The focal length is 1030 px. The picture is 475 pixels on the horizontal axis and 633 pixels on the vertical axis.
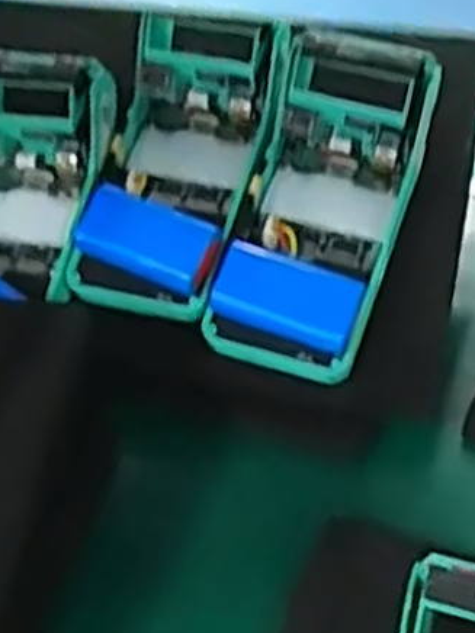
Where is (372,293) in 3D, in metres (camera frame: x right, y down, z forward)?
(0.066, -0.011, 0.503)

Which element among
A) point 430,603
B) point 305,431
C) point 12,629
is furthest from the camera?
point 305,431

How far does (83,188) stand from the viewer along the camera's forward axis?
52.8cm

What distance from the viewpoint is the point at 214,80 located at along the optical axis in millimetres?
541

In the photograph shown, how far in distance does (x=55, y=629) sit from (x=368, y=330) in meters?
0.203

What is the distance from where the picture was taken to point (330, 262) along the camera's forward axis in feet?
1.666

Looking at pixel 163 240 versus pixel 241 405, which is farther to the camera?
pixel 163 240

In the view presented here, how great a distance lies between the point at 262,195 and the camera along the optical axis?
20.69 inches

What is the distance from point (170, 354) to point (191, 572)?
0.305 feet

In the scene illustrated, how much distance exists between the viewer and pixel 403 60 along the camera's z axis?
501 millimetres

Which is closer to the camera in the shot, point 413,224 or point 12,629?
point 12,629

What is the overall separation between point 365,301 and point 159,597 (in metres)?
0.165

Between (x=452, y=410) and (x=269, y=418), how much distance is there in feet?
0.313

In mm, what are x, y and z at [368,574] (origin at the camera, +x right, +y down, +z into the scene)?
(57, 112, 456)

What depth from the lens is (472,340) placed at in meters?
0.525

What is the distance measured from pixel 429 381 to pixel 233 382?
0.104m

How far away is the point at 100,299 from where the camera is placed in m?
0.508

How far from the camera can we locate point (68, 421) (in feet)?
1.337

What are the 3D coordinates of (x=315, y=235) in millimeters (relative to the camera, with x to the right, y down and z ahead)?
(39, -40, 513)

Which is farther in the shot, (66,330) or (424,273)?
(424,273)

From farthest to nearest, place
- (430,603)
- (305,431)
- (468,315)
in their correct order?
(468,315)
(305,431)
(430,603)

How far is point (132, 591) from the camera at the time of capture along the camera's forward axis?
1.397 ft

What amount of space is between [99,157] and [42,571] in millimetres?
222
